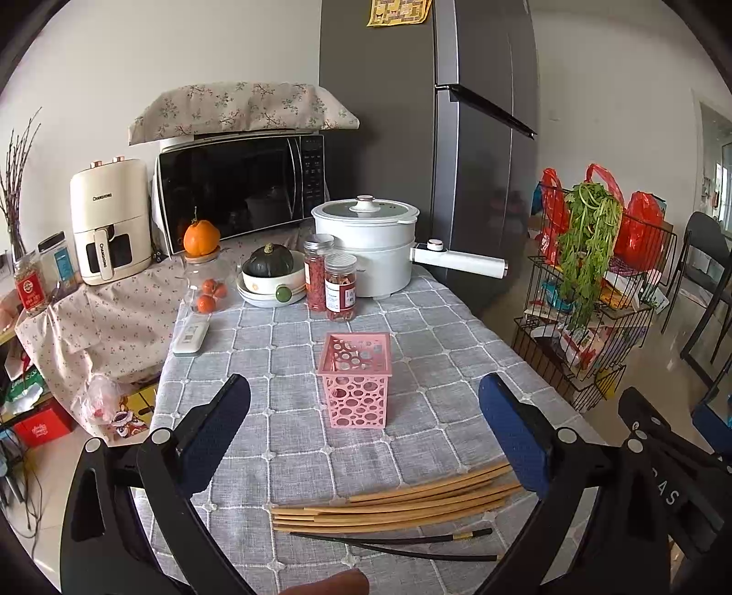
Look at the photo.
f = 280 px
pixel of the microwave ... (x=238, y=188)
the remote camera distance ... 43.9 centimeters
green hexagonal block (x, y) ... Green hexagonal block not visible
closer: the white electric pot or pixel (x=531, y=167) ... The white electric pot
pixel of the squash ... (x=269, y=275)
